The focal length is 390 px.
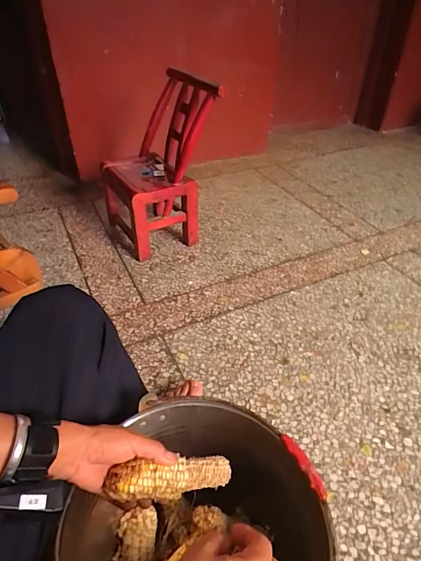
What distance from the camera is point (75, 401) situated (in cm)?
52.4

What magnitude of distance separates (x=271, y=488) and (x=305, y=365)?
43.3 centimetres

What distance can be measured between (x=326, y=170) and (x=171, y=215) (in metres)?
1.01

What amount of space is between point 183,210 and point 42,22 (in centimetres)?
88.4

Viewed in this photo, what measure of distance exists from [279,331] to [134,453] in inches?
28.67

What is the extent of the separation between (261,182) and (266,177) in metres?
0.04

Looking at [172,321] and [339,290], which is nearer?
[172,321]

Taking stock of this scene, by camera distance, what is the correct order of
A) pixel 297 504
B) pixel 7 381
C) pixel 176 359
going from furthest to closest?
1. pixel 176 359
2. pixel 297 504
3. pixel 7 381

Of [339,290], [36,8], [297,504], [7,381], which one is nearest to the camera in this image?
[7,381]

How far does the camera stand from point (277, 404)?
0.93 metres

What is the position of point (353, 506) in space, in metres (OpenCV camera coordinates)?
(0.280, 0.443, 0.759)

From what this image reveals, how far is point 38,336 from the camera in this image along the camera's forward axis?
495mm

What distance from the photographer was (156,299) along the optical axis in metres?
1.23

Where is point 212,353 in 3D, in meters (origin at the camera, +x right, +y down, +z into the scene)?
(0.004, 0.199, 1.051)

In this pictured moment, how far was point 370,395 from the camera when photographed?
0.95 meters

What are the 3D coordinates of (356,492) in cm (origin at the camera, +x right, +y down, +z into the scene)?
(29.3, 42.6, 78.1)

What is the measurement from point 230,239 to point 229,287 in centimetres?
26.7

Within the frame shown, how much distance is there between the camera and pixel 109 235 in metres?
1.50

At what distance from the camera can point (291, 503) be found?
2.045ft

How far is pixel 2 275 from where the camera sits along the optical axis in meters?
0.98

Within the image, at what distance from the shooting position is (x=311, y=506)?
2.009 ft

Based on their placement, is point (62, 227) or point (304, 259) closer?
point (304, 259)
